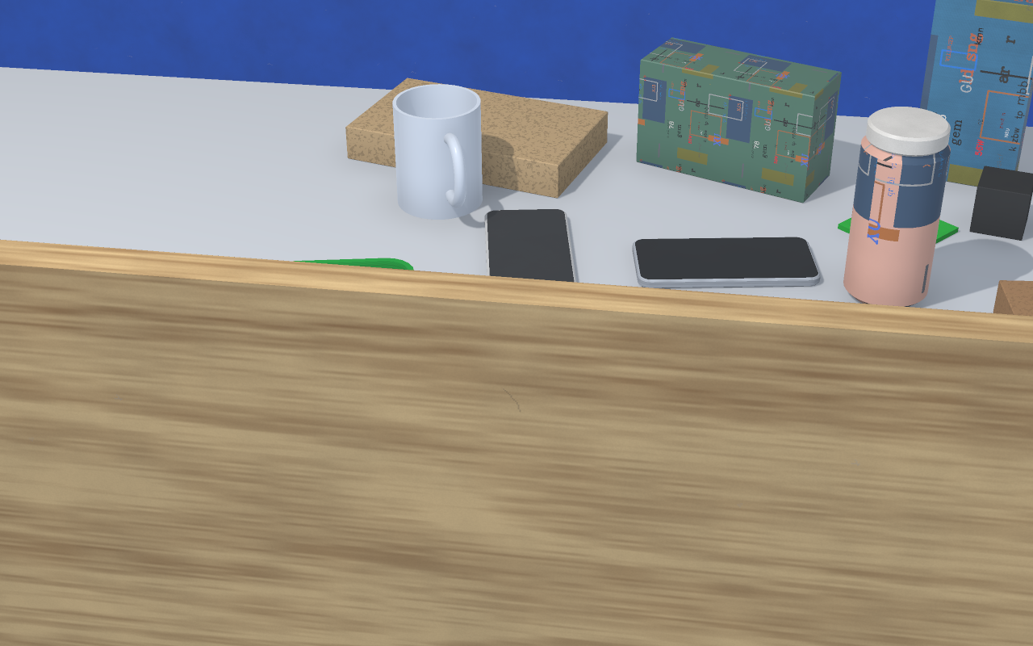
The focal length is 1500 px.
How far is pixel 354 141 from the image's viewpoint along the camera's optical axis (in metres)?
1.41

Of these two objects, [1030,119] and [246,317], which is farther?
[1030,119]

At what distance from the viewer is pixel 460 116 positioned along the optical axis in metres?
1.27

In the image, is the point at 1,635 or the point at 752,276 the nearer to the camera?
the point at 1,635

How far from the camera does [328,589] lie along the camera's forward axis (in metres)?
0.69

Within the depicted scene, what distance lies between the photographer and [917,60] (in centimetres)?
161.3

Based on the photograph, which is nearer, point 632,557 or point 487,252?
point 632,557

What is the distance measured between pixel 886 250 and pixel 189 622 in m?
0.65

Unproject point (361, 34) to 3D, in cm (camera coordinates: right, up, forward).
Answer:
(-17.6, 32.7, 169.7)

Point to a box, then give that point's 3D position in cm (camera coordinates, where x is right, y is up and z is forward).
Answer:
(737, 118), at (19.6, 18.2, 133.0)

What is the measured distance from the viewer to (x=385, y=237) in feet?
4.22

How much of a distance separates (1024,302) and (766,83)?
0.32 meters

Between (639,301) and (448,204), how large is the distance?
2.396 ft

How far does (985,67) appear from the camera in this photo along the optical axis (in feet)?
4.28

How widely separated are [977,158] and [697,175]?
251 millimetres

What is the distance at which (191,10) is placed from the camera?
5.623ft

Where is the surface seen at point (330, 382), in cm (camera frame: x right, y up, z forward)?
(-7.7, -2.5, 62.4)

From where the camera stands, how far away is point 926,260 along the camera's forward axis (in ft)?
3.80

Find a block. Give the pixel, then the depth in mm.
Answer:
(1002, 203), 1264 mm
